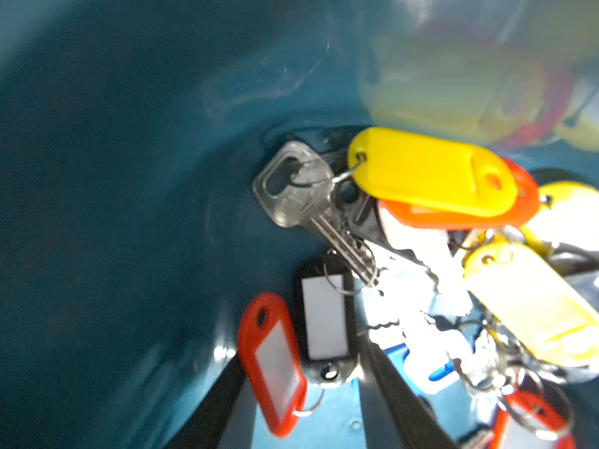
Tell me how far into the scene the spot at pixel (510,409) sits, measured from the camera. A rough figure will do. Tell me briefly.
100 millimeters, roughly.
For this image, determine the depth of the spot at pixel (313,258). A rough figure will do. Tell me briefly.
89 millimeters or so.
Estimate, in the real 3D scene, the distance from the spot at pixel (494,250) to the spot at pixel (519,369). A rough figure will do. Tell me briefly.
Looks like 54 millimeters.
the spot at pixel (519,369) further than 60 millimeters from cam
yes
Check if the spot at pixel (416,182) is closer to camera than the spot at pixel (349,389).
yes
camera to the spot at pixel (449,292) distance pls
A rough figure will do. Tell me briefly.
Somewhere near 91 millimeters.
